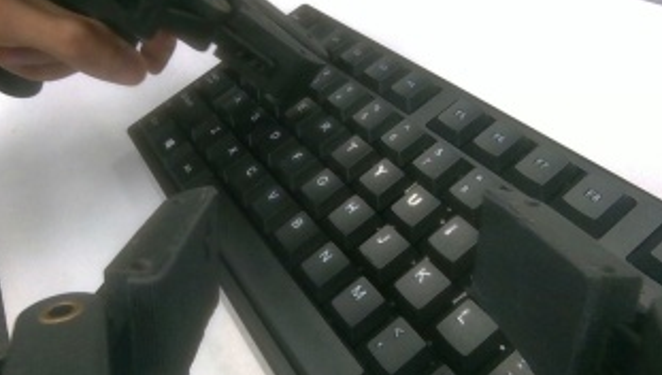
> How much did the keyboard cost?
The photo doesn't show the keyboard's price, so I can't tell.
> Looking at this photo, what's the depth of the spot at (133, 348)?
6.7 cm
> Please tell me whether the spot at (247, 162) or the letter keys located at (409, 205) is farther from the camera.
the spot at (247, 162)
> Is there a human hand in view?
Yes, part of a hand is visible at the top left.
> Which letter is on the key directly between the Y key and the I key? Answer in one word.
U
